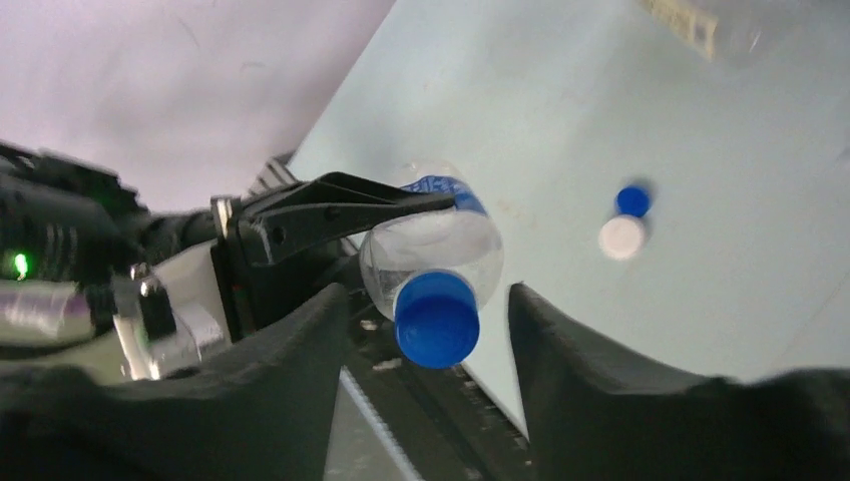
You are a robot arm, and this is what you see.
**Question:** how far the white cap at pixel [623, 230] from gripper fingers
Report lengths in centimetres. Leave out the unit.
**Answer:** 32

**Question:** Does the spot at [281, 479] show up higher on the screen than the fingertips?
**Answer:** no

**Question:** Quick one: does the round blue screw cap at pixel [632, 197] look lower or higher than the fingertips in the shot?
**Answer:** higher

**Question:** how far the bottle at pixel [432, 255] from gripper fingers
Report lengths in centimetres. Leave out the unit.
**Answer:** 5

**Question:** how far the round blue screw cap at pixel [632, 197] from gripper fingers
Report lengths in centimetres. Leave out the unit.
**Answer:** 33

